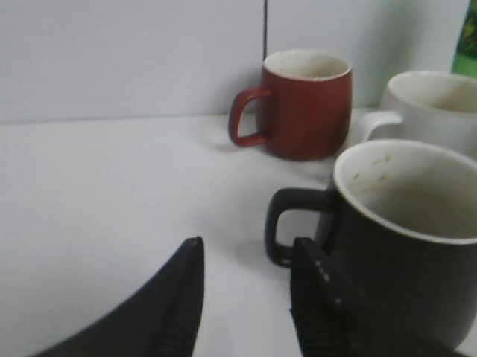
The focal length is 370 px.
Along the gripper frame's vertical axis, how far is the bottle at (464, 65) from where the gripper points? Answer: Up 4.3 cm.
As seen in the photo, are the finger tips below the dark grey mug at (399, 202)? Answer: Yes.
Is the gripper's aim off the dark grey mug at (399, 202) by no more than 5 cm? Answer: No.
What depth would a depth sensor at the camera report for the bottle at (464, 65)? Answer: ~32.0 cm.
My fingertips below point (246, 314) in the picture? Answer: No.
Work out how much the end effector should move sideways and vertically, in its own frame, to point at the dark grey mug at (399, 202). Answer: Right 9.5 cm and down 2.6 cm.
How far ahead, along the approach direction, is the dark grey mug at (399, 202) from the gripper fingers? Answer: ~10.3 cm.
